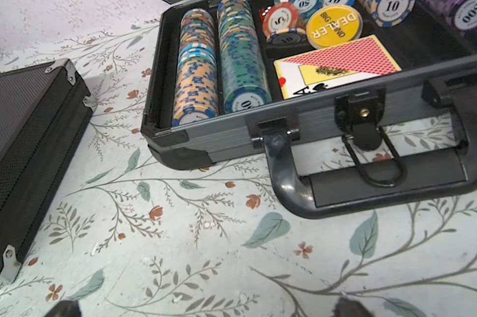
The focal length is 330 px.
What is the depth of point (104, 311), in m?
0.22
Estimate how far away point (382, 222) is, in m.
0.21
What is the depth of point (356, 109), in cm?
22.0
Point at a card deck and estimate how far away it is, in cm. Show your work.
Position in the image: (335, 65)
Edges: (279, 80), (388, 53)
Size in pixels = sqrt((388 - 279)^2 + (80 - 53)^2) = 112 px
Actual size ≈ 9.1 cm
Distance from the camera = focal length * actual size / size in pixels = 330 * 9.1 / 112 = 26.8 cm
